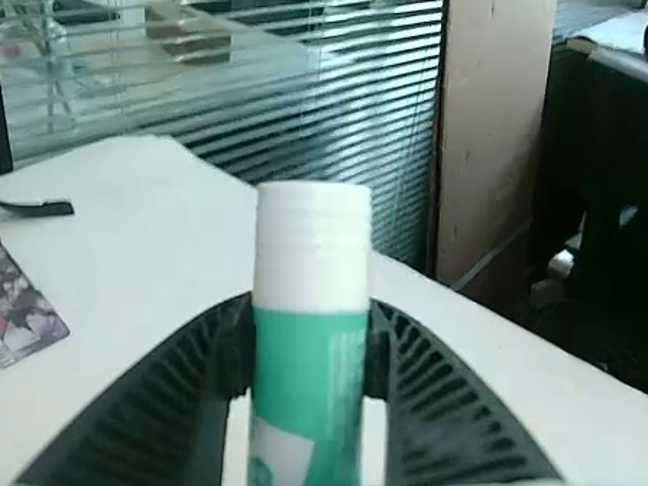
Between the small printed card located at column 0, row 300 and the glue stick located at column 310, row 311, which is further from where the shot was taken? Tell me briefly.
I think the small printed card.
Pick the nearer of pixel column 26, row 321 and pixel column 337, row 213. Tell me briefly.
Pixel column 337, row 213 is in front.
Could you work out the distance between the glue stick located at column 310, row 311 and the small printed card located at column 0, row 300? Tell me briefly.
Just about 43cm.
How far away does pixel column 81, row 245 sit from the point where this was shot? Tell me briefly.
About 58cm from the camera.
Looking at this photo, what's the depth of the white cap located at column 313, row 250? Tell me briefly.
I'd say 12cm.
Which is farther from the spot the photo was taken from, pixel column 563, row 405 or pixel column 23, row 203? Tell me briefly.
Pixel column 23, row 203 sits farther back.
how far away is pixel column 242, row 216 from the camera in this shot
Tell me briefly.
Close to 64cm.
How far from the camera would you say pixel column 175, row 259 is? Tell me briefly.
Roughly 57cm.
